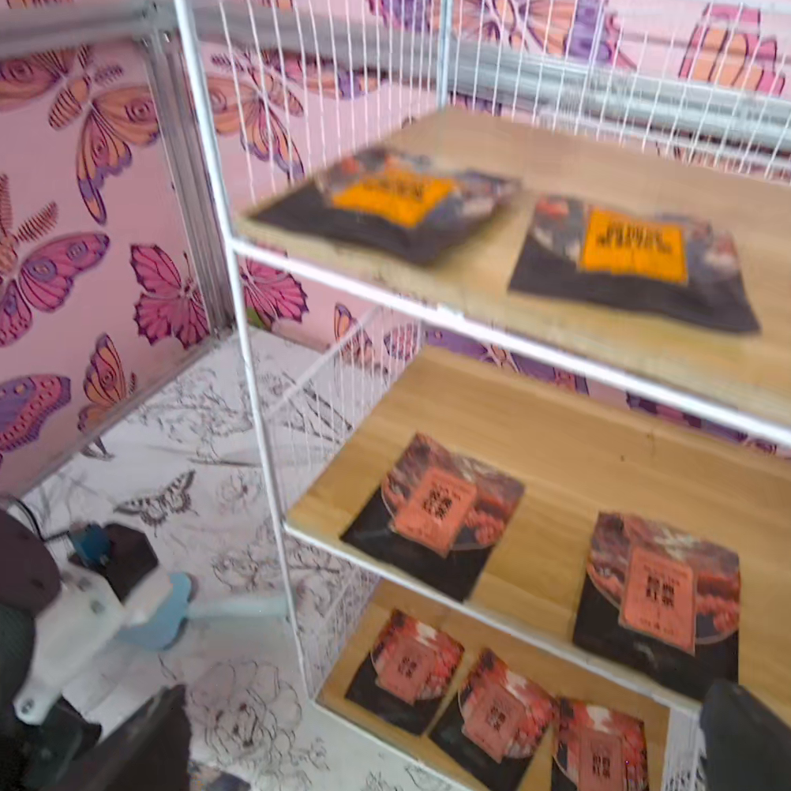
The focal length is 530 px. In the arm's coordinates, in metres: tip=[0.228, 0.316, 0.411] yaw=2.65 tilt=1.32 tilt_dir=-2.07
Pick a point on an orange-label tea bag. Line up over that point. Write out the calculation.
Orange-label tea bag: pixel (657, 611)
Spot straight below the gripper: (449, 720)
Error right in the picture ≈ 0.117 m
Error up in the picture ≈ 0.110 m
Picture right, in the arm's axes = (cos(yaw), sin(yaw)) = (cos(2.65), sin(2.65)) = (-0.882, 0.472)
Picture up, in the arm's axes = (-sin(yaw), cos(yaw)) = (-0.472, -0.882)
Move = error right × picture right + error up × picture up = 0.117 × (-0.882, 0.472) + 0.110 × (-0.472, -0.882) = (-0.155, -0.042) m
Target = tip + move = (0.228, 0.316) + (-0.155, -0.042) = (0.073, 0.274) m
Distance to move = √((-0.155)² + (-0.042)²) = 0.161 m
Lined up before the move (within 0.02 m)? 0.161 ≥ 0.02, so no
